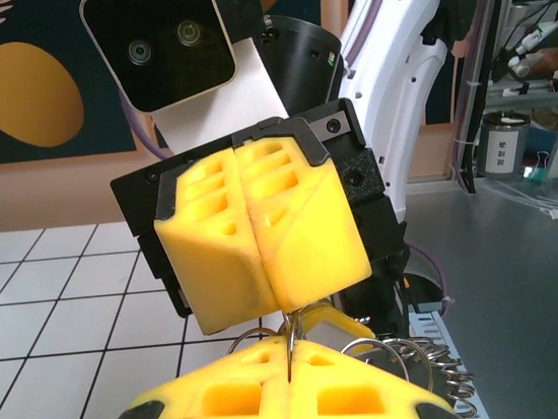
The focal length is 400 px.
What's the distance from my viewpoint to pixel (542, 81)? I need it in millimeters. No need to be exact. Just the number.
1157
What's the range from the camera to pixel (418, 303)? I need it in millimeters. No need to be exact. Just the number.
531
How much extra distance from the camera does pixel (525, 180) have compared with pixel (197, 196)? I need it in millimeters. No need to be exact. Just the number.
636
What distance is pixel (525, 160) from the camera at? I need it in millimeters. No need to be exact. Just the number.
762
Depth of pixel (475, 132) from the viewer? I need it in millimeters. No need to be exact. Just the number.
724
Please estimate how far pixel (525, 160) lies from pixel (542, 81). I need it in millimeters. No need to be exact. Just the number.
566
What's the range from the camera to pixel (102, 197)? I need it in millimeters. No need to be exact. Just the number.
792
